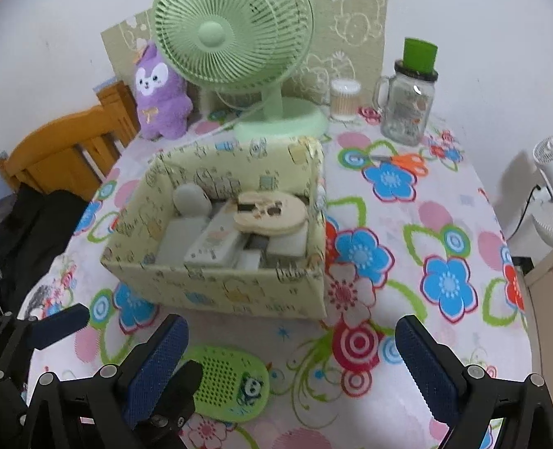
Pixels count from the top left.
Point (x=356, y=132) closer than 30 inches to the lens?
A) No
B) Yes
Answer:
B
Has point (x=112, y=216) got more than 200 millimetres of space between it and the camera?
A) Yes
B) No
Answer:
A
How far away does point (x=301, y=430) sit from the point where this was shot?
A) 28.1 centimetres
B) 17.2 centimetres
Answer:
B
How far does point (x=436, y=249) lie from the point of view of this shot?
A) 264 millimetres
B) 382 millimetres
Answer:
A
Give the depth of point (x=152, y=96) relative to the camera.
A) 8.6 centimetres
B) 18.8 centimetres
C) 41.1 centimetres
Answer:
C
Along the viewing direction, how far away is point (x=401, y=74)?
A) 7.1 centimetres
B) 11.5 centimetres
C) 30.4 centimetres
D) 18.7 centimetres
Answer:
C
